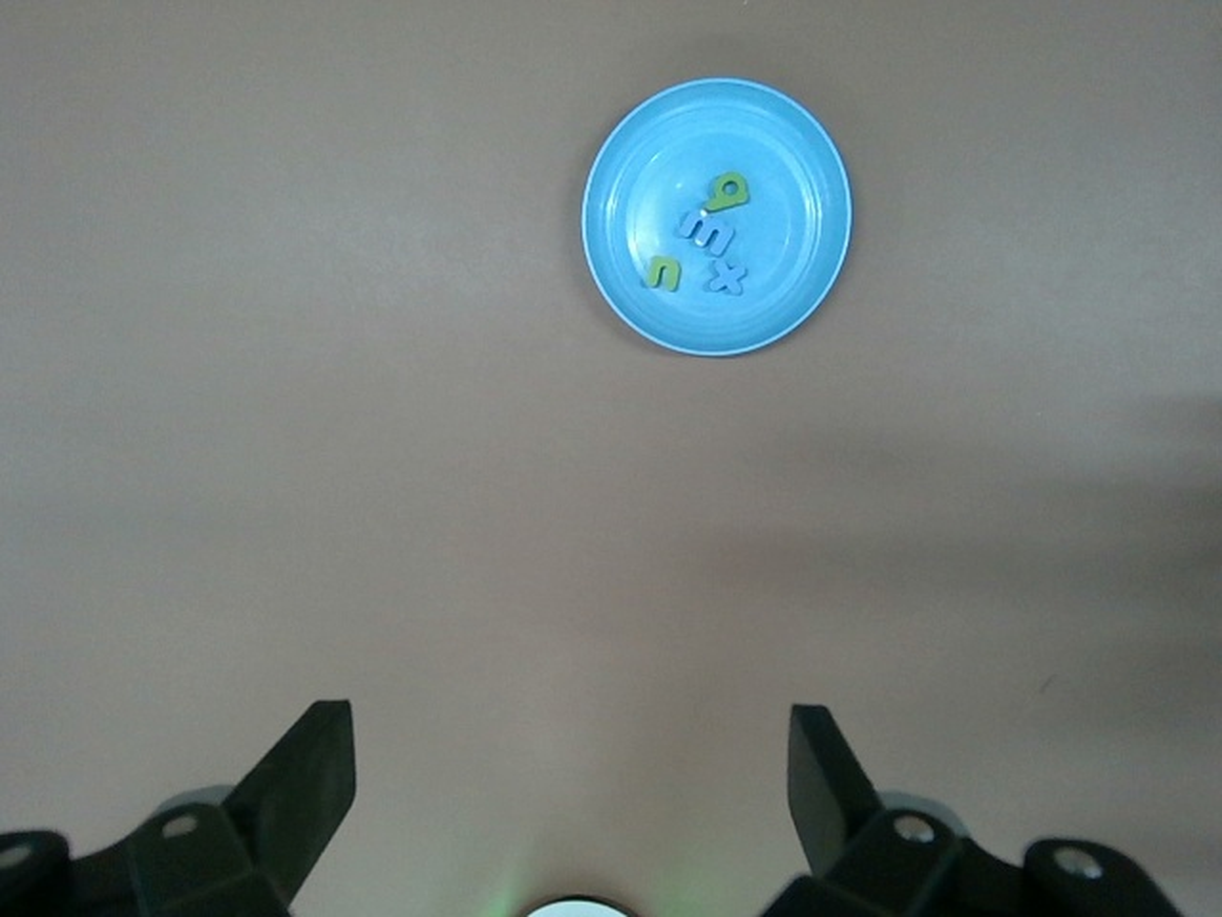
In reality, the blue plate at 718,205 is 8 inches wide.
